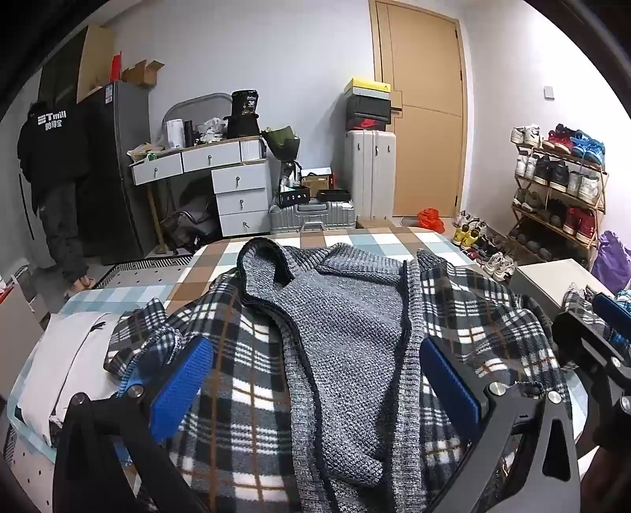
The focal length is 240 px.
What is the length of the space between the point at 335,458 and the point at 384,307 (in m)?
0.248

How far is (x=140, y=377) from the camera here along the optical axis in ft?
0.543

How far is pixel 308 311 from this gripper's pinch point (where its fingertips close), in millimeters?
204

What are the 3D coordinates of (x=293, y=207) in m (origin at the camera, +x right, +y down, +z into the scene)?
(-0.115, -0.308, 1.207)

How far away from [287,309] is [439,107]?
7.005ft

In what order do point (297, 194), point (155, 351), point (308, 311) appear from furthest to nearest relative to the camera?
point (297, 194), point (308, 311), point (155, 351)

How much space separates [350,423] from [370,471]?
6.6 cm

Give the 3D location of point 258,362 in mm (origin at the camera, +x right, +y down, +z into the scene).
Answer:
(-62, 102, 244)

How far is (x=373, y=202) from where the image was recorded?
4.781 feet

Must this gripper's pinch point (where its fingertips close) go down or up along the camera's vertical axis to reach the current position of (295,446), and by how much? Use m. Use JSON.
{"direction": "down", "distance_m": 0.114}

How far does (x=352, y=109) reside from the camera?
131.8cm

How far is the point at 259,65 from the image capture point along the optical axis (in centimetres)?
127.0

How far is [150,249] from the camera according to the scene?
1.555m

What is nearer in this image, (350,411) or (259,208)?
(350,411)

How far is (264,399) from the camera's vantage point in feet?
0.682

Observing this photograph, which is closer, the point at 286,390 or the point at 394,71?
the point at 286,390

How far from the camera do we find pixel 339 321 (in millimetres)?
322

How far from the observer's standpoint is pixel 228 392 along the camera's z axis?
0.634ft

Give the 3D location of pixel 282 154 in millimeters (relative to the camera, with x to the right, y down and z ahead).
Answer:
(-217, -740, 1453)

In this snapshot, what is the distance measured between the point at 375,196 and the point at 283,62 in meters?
1.215

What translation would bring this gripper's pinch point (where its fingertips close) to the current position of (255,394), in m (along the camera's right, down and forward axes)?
(-0.059, 0.087, 0.077)

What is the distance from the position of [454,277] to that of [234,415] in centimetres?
38.9

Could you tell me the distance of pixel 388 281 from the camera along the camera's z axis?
0.409 meters

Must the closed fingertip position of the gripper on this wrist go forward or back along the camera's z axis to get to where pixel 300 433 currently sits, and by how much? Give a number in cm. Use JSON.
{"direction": "forward", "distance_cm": 4.5}

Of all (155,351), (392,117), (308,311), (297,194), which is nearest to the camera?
(155,351)

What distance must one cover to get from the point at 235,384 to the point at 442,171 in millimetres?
2220

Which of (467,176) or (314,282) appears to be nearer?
(314,282)
